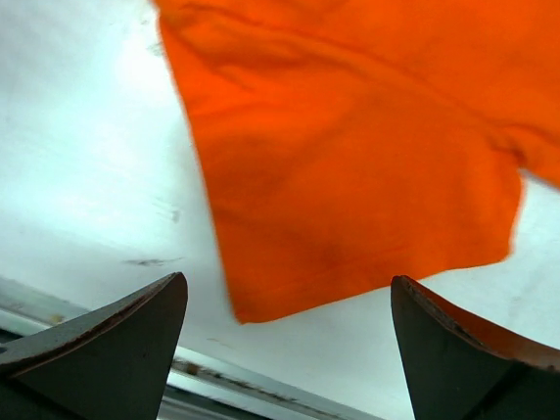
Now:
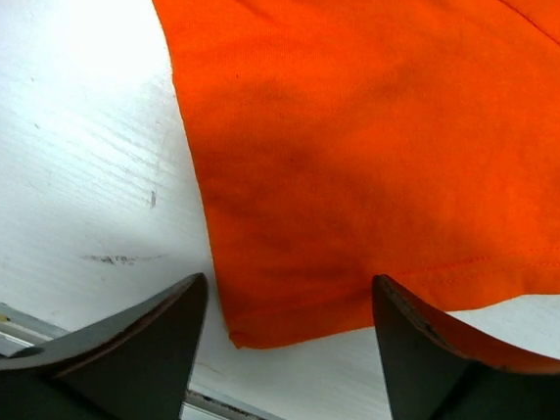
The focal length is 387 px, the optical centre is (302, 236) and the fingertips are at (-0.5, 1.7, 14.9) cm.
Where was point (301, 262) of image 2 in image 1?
[285, 254]
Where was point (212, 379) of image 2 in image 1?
[222, 354]
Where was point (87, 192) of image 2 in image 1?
[129, 215]
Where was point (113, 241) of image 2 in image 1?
[147, 249]
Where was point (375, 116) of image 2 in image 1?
[328, 150]
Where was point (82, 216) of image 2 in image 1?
[125, 232]
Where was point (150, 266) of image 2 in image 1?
[174, 266]
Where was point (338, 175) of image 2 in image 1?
[306, 191]
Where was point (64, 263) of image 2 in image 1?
[110, 267]
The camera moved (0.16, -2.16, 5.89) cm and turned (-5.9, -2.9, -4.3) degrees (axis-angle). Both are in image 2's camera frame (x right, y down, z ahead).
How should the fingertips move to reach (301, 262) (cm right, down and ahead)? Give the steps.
Match in image 1: (285, 254)
Lens distortion: small
Corrected for the turn = (285, 254) rotated by (5.9, 2.9, 4.3) degrees = (305, 214)
Shift in y = 214 - 262 = -48 px
Pixels from centre = 214 - 236 = -22 px
Depth = (focal length * move down - pixels from centre * move ahead) / shift = (387 * (-2.16) - (-22) * 5.89) / (-48) = (-835.92 - (-129.58)) / (-48) = -706.34 / (-48) = 14.7 cm
Right of the camera = (x - centre x) * depth / focal length = (301 - 302) * 14.7 / 387 = 0.0 cm
Down from the camera = (y - centre y) * depth / focal length = (262 - 236) * 14.7 / 387 = 1.0 cm
Offset = (right, down, depth) - fingertips = (0.0, 1.0, 14.7) - (-0.5, 1.7, 14.9) = (0.5, -0.7, -0.2) cm
Would the fingertips close on that exact spot? yes
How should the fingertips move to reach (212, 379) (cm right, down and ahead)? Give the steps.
Match in image 1: (222, 354)
Lens distortion: small
Corrected for the turn = (222, 354) rotated by (5.9, 2.9, 4.3) degrees = (237, 305)
Shift in y = 305 - 379 = -74 px
Pixels from centre = 305 - 236 = 69 px
Depth = (focal length * move down - pixels from centre * move ahead) / shift = (387 * (-2.16) - 69 * 5.89) / (-74) = (-835.92 - 406.41) / (-74) = -1242.33 / (-74) = 16.8 cm
Right of the camera = (x - centre x) * depth / focal length = (212 - 302) * 16.8 / 387 = -3.9 cm
Down from the camera = (y - centre y) * depth / focal length = (379 - 236) * 16.8 / 387 = 6.2 cm
Offset = (right, down, depth) - fingertips = (-3.9, 6.2, 16.8) - (-0.5, 1.7, 14.9) = (-3.4, 4.5, 1.9) cm
Would the fingertips close on that exact spot? no
